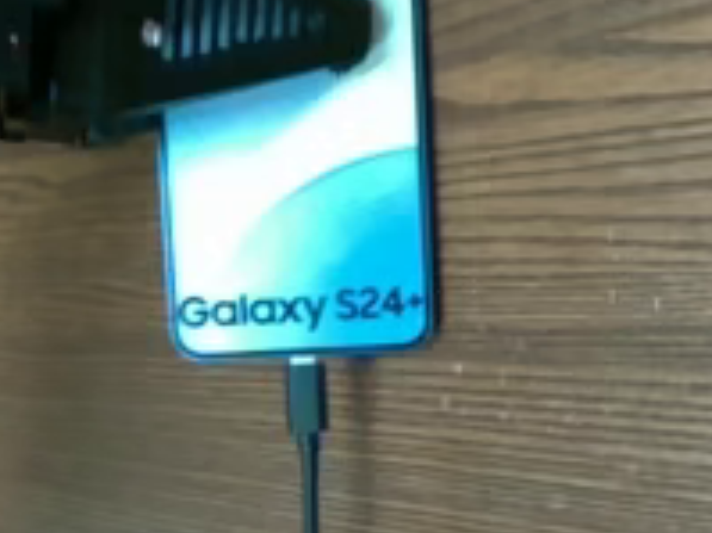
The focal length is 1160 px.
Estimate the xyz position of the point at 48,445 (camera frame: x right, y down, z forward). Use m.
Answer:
(-0.126, 0.074, 0.473)

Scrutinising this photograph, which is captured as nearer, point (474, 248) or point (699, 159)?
point (699, 159)

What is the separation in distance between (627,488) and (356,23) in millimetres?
146

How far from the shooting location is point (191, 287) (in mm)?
347

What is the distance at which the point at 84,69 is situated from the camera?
11.51 inches

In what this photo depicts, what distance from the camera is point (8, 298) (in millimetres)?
487

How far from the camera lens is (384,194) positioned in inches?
13.17

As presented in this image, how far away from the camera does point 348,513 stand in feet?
1.190

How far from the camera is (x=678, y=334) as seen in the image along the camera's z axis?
289 millimetres

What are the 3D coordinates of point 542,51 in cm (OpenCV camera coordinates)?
(4.9, -5.6, 31.5)

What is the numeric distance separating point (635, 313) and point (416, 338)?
0.217 ft

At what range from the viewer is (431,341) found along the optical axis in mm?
341

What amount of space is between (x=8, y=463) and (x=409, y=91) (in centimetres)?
26.4

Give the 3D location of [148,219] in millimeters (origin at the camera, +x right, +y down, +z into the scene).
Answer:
(-75, -16, 426)

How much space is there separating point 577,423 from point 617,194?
6.1 centimetres

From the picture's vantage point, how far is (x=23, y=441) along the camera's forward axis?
0.485 m

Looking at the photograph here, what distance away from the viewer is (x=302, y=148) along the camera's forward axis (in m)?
0.339

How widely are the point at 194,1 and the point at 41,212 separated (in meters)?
0.191

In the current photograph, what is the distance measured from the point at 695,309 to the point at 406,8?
4.66 inches
